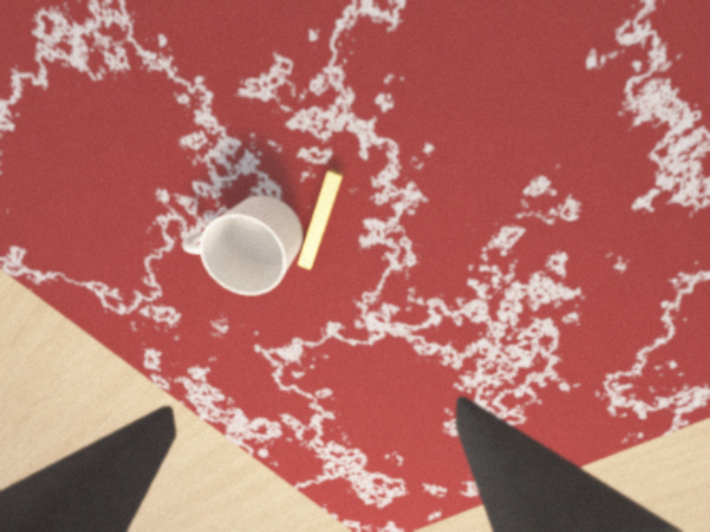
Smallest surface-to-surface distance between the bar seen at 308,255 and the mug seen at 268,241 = 0.6 centimeters
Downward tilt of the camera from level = 64°
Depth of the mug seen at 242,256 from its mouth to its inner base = 7.2 centimeters
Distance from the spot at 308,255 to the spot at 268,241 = 5.6 centimeters
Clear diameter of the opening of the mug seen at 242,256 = 8.7 centimeters
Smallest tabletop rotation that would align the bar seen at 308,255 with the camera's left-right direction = 70°
